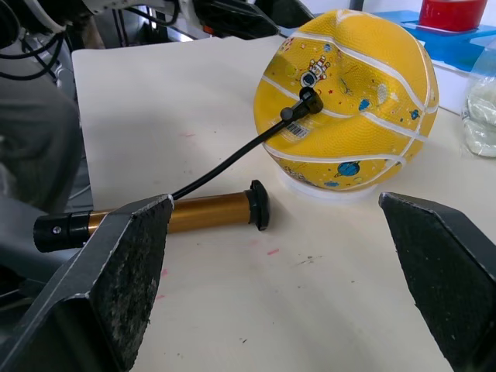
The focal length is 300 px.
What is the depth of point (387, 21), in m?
0.24
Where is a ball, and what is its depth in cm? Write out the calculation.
Pixel: (369, 70)
Opposite edges: (313, 186), (380, 18)
Size in pixels = sqrt((380 - 313)^2 + (186 - 18)^2) = 181 px
Physical size ≈ 14.9 cm
Depth = focal length * physical size / size in pixels = 300 * 14.9 / 181 = 24.7 cm
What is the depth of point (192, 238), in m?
0.27
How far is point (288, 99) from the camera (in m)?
0.29
